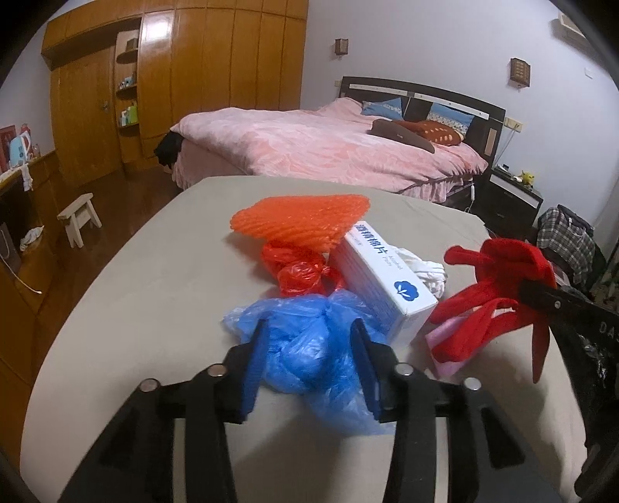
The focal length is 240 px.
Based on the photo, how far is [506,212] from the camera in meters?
1.31

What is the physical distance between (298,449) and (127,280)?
22.8 cm

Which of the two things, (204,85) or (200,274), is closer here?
(200,274)

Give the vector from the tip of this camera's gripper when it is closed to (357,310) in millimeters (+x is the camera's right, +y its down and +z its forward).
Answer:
(31, -5, 16)

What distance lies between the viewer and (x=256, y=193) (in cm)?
36.7

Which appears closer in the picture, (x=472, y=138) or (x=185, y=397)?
(x=185, y=397)

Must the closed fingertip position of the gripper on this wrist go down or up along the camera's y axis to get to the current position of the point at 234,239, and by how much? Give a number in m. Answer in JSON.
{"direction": "up", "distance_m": 0.063}

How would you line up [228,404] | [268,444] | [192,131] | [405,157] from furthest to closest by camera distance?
[192,131], [405,157], [268,444], [228,404]

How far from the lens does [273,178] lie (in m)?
0.42

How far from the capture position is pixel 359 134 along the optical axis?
0.85m

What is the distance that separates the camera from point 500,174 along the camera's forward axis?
124.7cm

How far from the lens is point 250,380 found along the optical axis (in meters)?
0.08

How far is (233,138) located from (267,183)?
357 mm

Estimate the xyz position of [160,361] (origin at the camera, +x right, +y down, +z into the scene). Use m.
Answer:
(-0.110, 0.073, 0.140)

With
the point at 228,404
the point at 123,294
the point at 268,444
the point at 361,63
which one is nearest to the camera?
the point at 228,404

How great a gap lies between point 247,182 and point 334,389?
38.2 cm

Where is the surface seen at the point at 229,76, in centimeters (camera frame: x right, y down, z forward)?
(-97.8, -229.1, 210.8)

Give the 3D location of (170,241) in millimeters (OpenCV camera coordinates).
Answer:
(-172, -27, 256)

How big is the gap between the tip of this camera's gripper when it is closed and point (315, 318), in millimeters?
6

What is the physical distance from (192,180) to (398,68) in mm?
2311

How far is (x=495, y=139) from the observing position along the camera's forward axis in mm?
1339

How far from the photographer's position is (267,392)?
0.447 ft

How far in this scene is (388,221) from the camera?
0.32 meters

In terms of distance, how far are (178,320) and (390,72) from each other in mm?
2822

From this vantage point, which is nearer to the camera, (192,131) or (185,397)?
(185,397)

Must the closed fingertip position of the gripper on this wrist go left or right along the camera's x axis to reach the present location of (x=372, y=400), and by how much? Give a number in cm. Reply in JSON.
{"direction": "right", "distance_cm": 2.1}

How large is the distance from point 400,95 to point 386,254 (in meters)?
2.52
